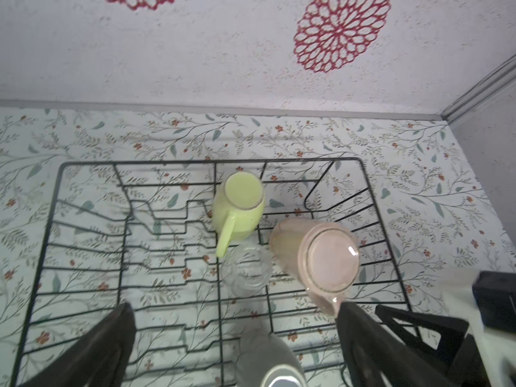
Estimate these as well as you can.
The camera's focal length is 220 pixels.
Input: Work out how far the gripper fingertips are from the yellow-green mug at (239, 198).
A: 192 mm
B: 113 mm
C: 326 mm
Output: A
Input: Work out how far the gripper fingertips are from the dish rack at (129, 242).
A: 664 mm
B: 332 mm
C: 1327 mm
D: 166 mm
Output: B
Input: Say whether the arm needs to shift left or right to align with the pink mug at (314, 249).
A: right
B: left
Output: A
Input: Question for the scene: gripper goes 200 mm ahead in its facing direction — is the pink mug at (314, 249) still beyond it?
A: Yes
B: No
Output: B
